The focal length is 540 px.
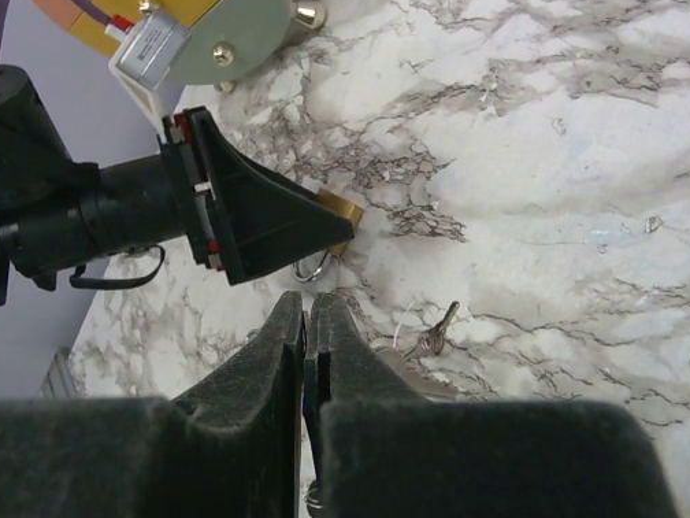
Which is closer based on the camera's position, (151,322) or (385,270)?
(385,270)

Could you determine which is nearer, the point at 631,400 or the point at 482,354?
the point at 631,400

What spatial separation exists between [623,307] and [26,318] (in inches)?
30.55

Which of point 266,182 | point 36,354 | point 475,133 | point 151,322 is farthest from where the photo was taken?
point 36,354

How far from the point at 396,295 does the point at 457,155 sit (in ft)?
0.324

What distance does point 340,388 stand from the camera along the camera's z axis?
8.2 centimetres

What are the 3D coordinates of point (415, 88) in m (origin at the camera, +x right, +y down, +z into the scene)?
(0.052, -0.126, 0.393)

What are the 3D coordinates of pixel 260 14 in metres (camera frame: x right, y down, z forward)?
(-0.077, -0.223, 0.479)

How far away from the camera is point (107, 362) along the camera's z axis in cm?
66.0

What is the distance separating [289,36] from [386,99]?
0.198 m

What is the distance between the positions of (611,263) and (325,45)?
0.347 metres

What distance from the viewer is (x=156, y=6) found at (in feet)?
1.520

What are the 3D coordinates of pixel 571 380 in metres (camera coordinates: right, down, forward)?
(0.108, 0.057, 0.259)

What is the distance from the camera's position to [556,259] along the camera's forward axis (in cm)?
28.0

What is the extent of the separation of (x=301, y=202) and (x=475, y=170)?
0.109 m

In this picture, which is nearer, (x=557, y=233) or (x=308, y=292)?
(x=557, y=233)

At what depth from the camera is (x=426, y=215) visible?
0.352 meters

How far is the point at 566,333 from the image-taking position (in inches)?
10.52

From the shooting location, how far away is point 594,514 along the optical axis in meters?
0.031

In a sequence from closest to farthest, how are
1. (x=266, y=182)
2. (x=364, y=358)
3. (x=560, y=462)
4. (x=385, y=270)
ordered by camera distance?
(x=560, y=462), (x=364, y=358), (x=266, y=182), (x=385, y=270)

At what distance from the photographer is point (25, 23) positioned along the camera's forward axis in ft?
2.074

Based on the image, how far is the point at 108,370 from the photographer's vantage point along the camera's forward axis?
0.650 meters

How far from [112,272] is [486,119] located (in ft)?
1.907
